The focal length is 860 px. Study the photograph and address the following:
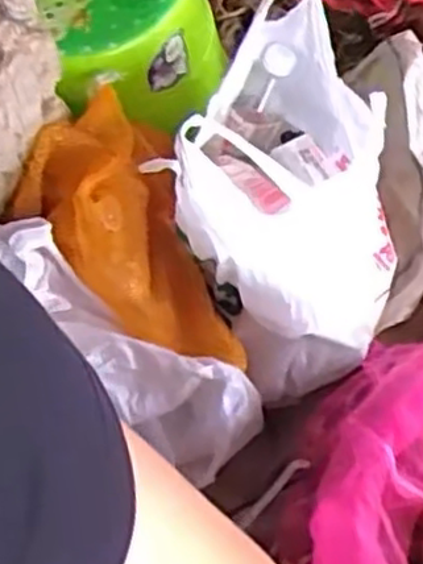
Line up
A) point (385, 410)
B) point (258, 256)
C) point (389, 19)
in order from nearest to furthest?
1. point (385, 410)
2. point (258, 256)
3. point (389, 19)

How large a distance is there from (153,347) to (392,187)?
0.400 metres

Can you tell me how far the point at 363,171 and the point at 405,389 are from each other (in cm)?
26.2

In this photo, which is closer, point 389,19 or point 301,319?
point 301,319

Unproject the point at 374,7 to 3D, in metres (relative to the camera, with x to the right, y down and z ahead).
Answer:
(0.195, -0.328, 0.989)

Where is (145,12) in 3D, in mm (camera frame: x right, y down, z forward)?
(-67, -270, 847)

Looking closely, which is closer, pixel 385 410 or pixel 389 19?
pixel 385 410

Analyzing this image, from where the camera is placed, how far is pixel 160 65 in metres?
0.878

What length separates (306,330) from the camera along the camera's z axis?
0.781 metres

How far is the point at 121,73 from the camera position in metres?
0.842

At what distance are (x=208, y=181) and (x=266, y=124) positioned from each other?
0.665ft

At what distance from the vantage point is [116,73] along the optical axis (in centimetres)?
83.7

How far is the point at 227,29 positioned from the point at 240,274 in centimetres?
50.3

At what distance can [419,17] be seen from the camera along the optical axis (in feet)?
3.179

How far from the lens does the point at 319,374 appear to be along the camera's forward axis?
2.807 ft

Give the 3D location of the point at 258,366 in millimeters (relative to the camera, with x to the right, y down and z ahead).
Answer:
(47, 82, 852)

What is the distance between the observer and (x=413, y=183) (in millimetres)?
994

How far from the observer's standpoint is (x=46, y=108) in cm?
80.3

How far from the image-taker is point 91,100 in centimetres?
81.9

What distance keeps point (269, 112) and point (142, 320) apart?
0.908ft

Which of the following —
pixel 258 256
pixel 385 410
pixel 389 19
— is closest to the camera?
pixel 385 410

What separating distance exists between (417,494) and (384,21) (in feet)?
1.940
